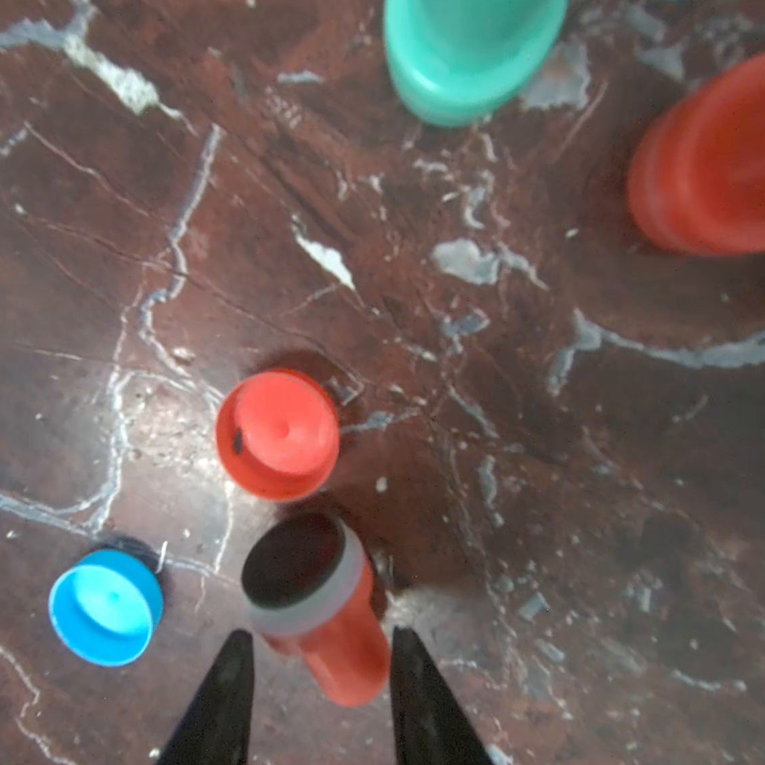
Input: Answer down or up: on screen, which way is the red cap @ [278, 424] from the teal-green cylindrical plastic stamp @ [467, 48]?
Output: down
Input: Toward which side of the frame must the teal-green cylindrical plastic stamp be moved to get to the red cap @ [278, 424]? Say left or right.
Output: left
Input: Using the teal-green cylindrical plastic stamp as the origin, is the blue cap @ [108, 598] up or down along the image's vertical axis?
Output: down
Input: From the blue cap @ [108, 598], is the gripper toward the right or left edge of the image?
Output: right
